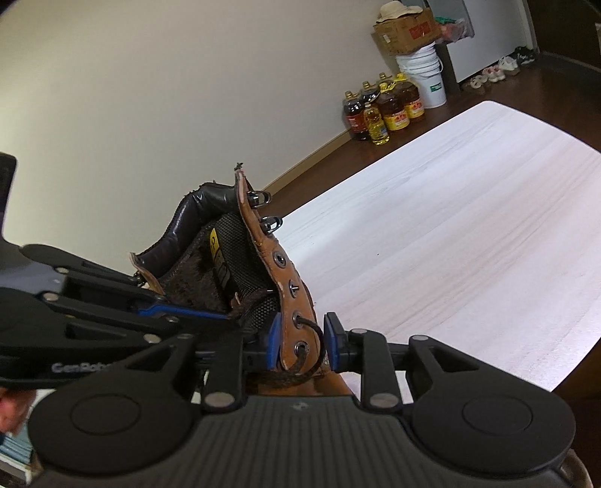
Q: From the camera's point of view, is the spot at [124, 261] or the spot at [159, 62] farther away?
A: My answer is the spot at [124, 261].
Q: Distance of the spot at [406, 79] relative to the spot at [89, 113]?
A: About 1.860 m apart.
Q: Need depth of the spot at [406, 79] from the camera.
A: Estimated at 1.411 m.
